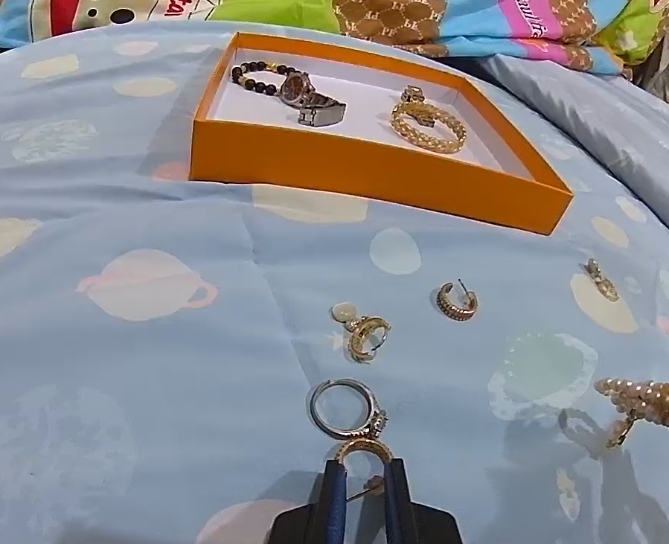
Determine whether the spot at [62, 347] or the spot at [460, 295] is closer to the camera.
The spot at [62, 347]
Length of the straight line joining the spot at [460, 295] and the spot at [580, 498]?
100 mm
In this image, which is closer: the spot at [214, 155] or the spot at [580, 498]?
The spot at [580, 498]
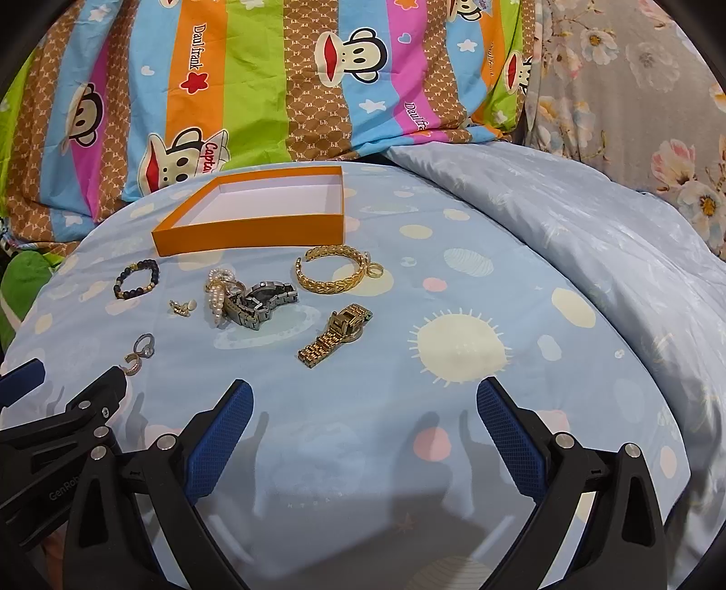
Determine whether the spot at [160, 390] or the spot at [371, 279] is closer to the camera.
The spot at [160, 390]
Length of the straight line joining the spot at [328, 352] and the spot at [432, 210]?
264 mm
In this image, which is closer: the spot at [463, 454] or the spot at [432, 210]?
The spot at [463, 454]
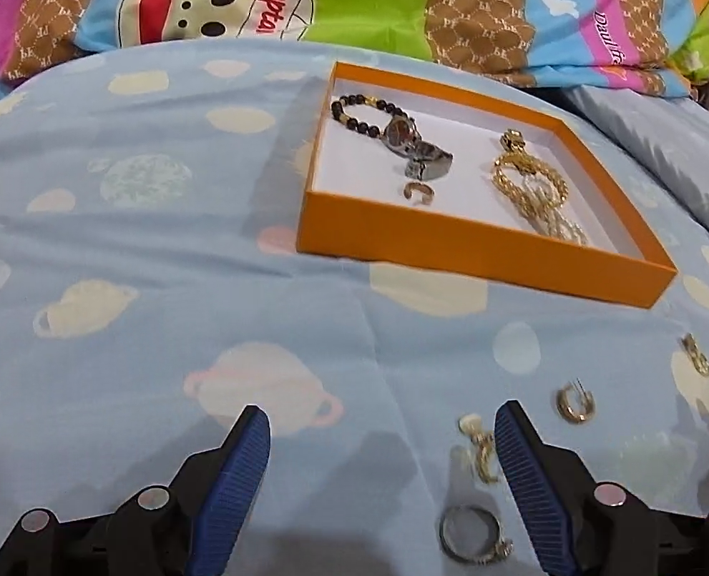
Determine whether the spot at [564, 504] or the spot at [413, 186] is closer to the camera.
The spot at [564, 504]
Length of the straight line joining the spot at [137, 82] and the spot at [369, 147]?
204 mm
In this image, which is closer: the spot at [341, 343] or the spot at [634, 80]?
The spot at [341, 343]
